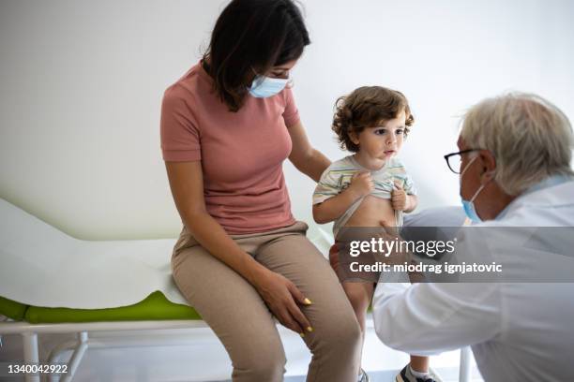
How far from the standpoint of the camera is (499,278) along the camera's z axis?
1.01 metres

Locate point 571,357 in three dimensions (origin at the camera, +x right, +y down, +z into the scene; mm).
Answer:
(528, 309, 1002)

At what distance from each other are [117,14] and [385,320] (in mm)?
1618

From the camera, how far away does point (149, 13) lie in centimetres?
216

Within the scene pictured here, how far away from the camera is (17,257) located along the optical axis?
1.85m

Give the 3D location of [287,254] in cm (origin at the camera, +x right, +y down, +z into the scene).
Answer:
(0, 19, 164)

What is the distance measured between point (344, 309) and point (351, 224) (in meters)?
0.40

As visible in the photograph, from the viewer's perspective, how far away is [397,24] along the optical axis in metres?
2.39

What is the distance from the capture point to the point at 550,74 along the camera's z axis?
8.58ft

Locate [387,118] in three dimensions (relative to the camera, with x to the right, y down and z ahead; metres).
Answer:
(0.33, -0.24, 1.78)

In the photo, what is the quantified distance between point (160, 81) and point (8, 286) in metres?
0.99

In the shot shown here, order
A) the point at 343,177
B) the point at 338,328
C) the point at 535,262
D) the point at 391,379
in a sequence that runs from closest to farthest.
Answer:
the point at 535,262 → the point at 338,328 → the point at 343,177 → the point at 391,379

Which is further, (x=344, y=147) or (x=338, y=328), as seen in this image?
(x=344, y=147)

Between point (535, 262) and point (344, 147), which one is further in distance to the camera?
point (344, 147)

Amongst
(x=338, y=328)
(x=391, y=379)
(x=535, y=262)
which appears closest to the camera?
(x=535, y=262)

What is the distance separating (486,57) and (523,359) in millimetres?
1826

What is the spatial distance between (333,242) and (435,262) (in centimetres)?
49

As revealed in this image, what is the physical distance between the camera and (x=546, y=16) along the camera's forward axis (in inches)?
99.7

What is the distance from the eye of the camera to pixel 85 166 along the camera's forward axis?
227cm

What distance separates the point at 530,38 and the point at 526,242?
6.09 ft

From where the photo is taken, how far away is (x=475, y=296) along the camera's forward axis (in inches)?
40.6

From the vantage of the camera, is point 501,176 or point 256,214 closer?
point 501,176

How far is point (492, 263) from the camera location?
1.03 metres
